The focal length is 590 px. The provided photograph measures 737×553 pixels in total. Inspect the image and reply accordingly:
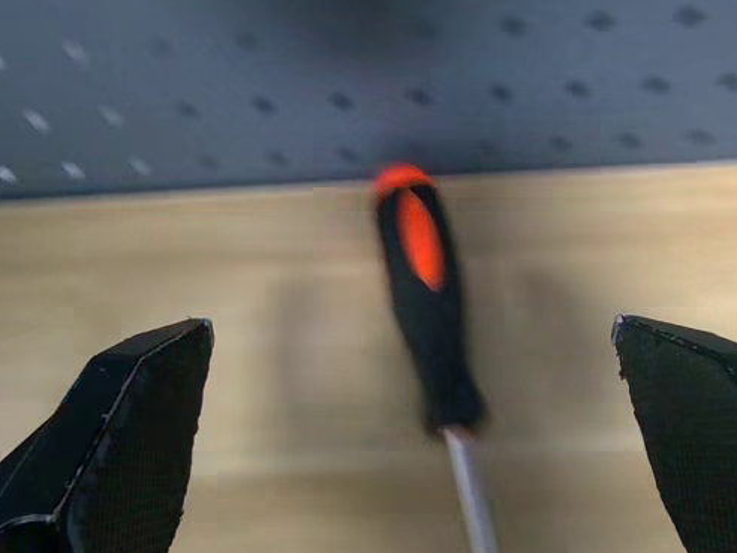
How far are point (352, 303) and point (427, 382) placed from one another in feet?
0.13

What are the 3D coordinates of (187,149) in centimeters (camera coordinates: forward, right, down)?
(20.2, -6.2, -4.4)

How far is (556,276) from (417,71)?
0.08 metres

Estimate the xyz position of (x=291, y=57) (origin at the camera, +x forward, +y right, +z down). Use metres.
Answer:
(0.174, -0.023, -0.065)

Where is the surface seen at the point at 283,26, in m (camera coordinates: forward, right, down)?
(0.165, -0.024, -0.070)

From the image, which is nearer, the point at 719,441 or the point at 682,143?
the point at 719,441

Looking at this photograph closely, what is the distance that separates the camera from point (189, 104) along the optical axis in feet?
0.61

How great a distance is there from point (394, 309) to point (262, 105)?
0.08m

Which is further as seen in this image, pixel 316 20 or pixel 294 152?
pixel 294 152

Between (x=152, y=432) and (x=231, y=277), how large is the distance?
0.409 feet

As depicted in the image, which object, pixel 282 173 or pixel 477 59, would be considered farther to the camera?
pixel 282 173

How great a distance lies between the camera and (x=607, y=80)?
0.603 feet

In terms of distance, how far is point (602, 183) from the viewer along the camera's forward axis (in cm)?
21.1

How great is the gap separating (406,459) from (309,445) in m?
0.03

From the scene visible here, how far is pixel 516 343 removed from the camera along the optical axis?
17.8 centimetres

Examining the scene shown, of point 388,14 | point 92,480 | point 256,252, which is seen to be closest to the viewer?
point 92,480

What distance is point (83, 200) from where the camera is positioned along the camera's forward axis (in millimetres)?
216

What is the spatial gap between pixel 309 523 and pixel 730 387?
4.46 inches

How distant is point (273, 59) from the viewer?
174mm

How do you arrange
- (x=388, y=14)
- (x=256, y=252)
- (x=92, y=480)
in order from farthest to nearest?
(x=256, y=252), (x=388, y=14), (x=92, y=480)

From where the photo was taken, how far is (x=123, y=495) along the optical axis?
0.07 meters

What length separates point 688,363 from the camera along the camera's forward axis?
0.268 ft

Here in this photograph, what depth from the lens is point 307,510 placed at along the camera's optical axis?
0.15 meters
